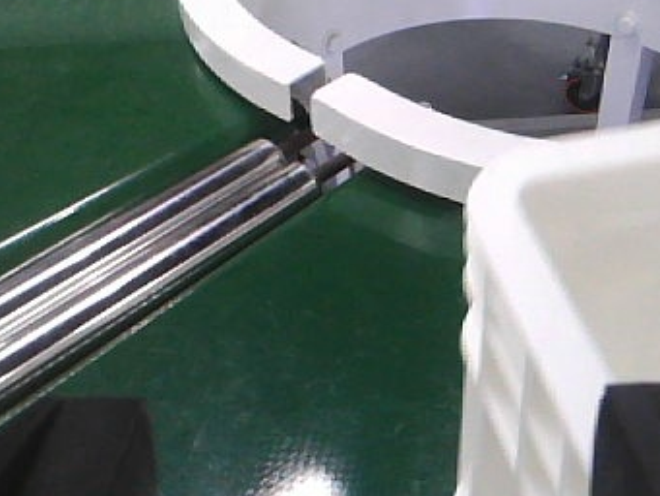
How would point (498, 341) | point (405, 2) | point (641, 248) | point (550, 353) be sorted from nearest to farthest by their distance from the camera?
point (550, 353), point (498, 341), point (641, 248), point (405, 2)

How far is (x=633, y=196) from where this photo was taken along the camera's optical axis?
28.3 cm

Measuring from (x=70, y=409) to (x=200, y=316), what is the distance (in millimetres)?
428

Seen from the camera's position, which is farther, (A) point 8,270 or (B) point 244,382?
(A) point 8,270

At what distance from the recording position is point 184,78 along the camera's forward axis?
2.329ft

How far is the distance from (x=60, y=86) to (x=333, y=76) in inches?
8.39

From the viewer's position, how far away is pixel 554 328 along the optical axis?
0.712ft

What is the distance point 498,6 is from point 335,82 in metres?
0.524

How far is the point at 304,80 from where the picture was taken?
24.84 inches

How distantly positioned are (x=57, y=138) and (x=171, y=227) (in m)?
0.131

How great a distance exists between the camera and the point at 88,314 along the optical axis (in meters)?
0.547

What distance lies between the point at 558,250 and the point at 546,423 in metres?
0.083

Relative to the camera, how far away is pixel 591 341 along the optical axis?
213 millimetres

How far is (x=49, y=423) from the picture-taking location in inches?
4.33

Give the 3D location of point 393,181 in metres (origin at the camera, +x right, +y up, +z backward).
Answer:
(0.041, 0.043, -0.609)

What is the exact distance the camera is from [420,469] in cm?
45.7

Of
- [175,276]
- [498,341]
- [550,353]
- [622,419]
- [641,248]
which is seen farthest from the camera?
[175,276]

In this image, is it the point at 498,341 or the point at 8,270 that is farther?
the point at 8,270

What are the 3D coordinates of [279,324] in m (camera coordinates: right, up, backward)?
(-0.028, -0.042, -0.529)

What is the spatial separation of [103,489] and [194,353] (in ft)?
1.383

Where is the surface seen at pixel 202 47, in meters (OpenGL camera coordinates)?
(-0.094, 0.147, -0.700)

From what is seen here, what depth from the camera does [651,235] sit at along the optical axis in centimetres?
29.3

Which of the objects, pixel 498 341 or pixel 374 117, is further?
pixel 374 117
